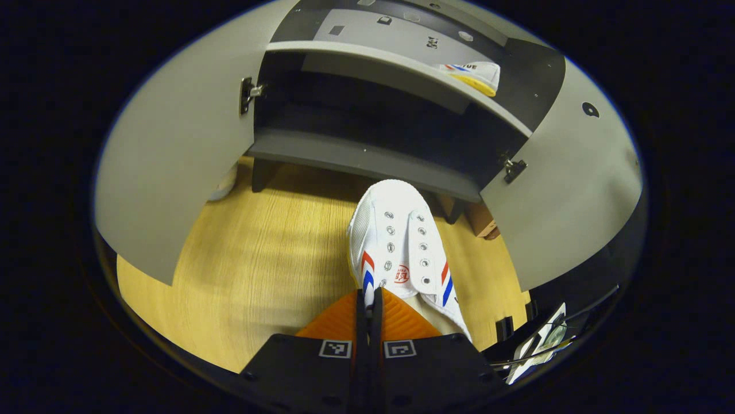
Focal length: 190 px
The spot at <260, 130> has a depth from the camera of 288 mm.
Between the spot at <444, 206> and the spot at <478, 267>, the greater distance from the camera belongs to the spot at <444, 206>.
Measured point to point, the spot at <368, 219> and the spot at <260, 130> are 310 mm apart.
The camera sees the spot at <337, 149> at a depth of 308 mm.
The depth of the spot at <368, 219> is 157 mm.
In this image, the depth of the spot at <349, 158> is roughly 302 mm.
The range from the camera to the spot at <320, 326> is 80 mm.
